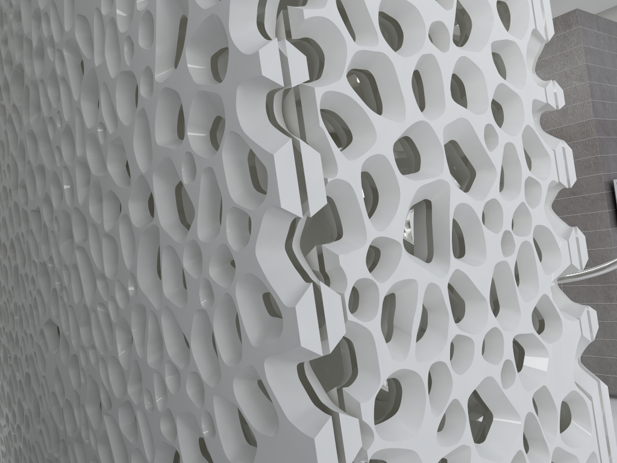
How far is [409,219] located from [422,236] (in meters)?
3.92

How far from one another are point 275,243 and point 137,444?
3.66ft

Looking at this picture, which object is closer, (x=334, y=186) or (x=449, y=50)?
(x=334, y=186)

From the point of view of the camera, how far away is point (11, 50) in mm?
2662

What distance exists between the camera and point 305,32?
1.18m

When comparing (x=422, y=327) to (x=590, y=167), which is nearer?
(x=422, y=327)

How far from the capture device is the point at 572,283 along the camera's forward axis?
406 centimetres

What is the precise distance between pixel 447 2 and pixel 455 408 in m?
1.09

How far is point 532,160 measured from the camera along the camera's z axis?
1748 millimetres

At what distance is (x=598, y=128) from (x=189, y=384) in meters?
3.58

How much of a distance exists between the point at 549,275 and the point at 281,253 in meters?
0.96

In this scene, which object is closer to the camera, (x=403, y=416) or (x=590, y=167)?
(x=403, y=416)

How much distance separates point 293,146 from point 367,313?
403 millimetres

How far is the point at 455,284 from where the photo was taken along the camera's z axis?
1421 mm

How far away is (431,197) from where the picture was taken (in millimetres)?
1400

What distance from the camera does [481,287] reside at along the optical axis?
1.42m

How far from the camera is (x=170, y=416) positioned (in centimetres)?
164

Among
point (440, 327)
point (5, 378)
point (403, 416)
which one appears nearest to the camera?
point (403, 416)

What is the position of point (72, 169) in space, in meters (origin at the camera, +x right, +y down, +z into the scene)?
(-0.92, -0.24, 2.08)

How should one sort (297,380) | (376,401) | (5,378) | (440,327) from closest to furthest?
(297,380)
(440,327)
(376,401)
(5,378)

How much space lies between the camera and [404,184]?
4.17 feet

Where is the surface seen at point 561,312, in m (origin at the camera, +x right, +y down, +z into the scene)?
(0.84, 0.27, 1.77)

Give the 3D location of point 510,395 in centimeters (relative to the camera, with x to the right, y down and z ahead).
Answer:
(55, 45, 146)
